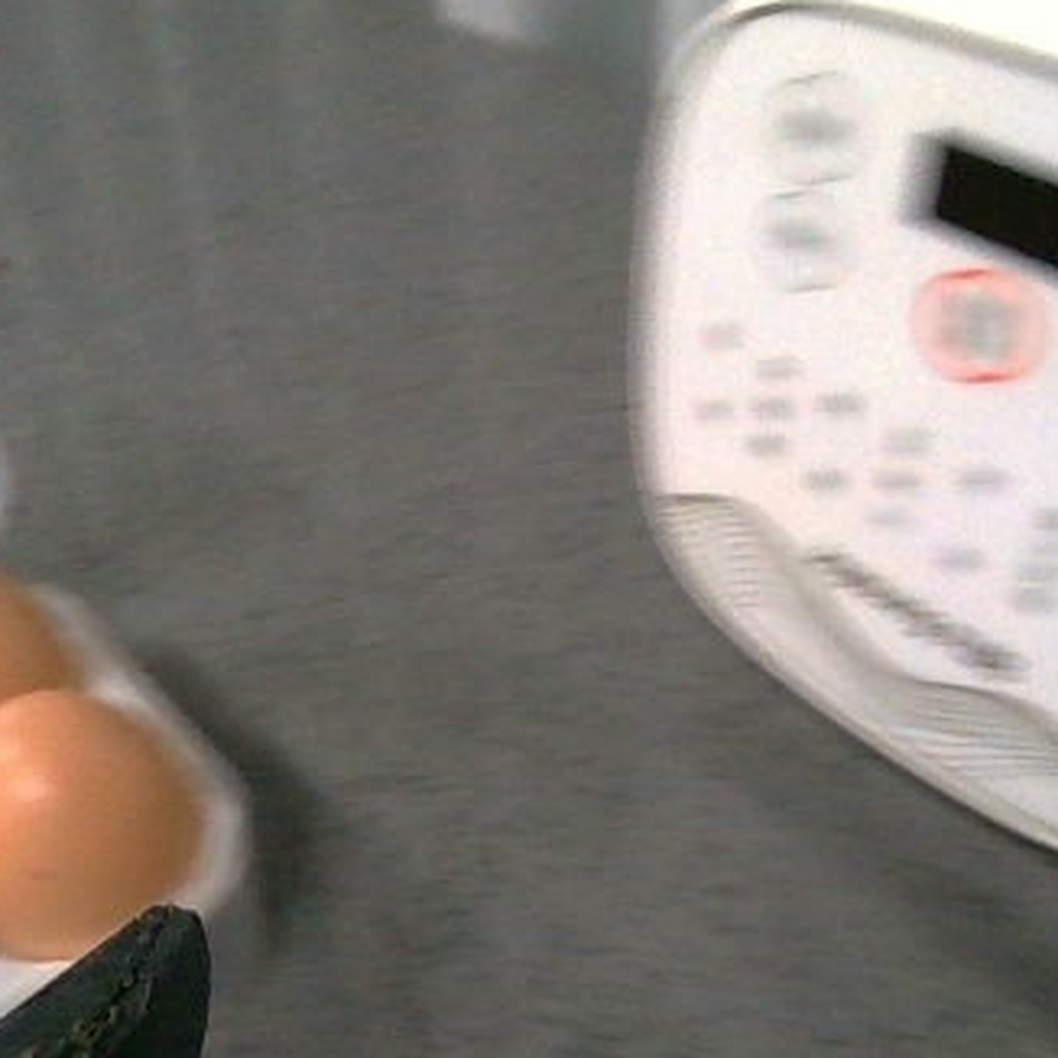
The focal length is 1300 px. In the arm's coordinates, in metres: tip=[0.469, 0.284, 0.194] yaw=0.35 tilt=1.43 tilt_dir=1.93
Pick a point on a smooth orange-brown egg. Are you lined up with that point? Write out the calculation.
Smooth orange-brown egg: at (66, 799)
Going straight down, the gripper lands: below the image
Gap right in the image ≈ -0.095 m
Gap up in the image ≈ 0.083 m
Image right, in the arm's axes = (cos(yaw), sin(yaw)) = (cos(0.35), sin(0.35)) = (0.939, 0.343)
Image up, in the arm's axes = (-sin(yaw), cos(yaw)) = (-0.343, 0.939)
Move = gap right × image right + gap up × image up = -0.095 × (0.939, 0.343) + 0.083 × (-0.343, 0.939) = (-0.118, 0.045) m
Target = tip + move = (0.469, 0.284) + (-0.118, 0.045) = (0.351, 0.329) m
Distance to move = √((-0.118)² + 0.045²) = 0.126 m
Lined up (within 0.02 m)? 0.126 ≥ 0.02, so no
